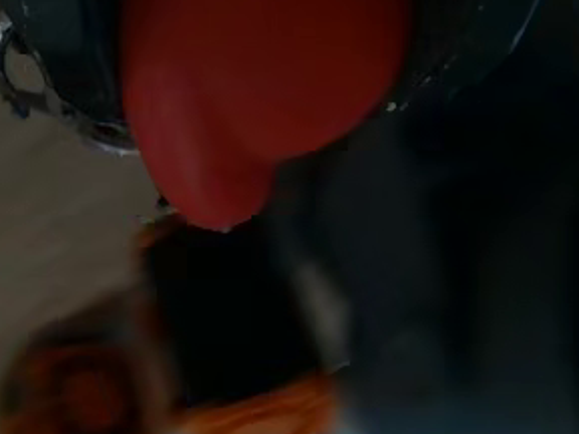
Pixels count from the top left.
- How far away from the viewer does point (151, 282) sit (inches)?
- about 12.4 inches
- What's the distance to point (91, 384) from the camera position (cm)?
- about 37.2 centimetres
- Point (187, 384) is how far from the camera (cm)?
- about 29.8 centimetres
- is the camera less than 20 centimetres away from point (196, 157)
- yes
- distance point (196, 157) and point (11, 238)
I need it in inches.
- about 10.0 inches
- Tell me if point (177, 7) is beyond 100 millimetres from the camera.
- no
